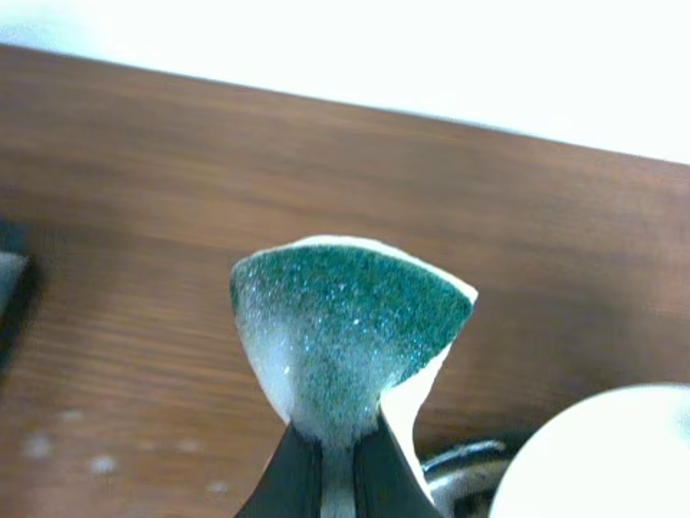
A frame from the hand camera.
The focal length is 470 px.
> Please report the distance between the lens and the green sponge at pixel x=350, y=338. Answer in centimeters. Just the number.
8.4
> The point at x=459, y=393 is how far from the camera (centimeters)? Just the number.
29.2
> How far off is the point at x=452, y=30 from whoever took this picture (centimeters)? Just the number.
32.1
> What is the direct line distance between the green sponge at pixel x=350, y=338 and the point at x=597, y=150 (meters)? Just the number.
0.397
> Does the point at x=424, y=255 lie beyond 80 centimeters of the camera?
No.
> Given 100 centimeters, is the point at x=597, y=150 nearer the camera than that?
Yes.
